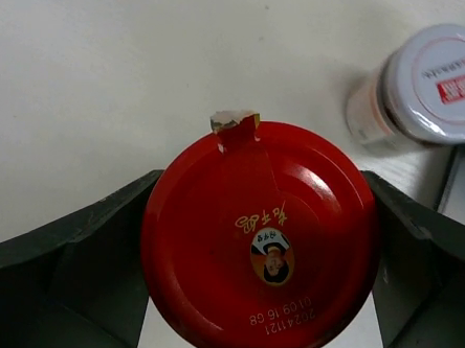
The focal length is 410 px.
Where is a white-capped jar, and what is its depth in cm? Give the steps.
Position in the image: (443, 83)
Endpoints: (422, 30), (432, 143)
Size in pixels = sqrt((432 - 422)^2 + (143 - 30)^2) = 113 px
Physical size ≈ 5.7 cm
Depth = focal length * physical size / size in pixels = 410 * 5.7 / 113 = 20.7 cm
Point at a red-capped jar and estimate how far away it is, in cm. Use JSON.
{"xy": [260, 239], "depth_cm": 10.8}
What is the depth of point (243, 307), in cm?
10.5
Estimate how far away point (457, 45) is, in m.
0.206
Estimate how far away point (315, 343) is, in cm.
10.5
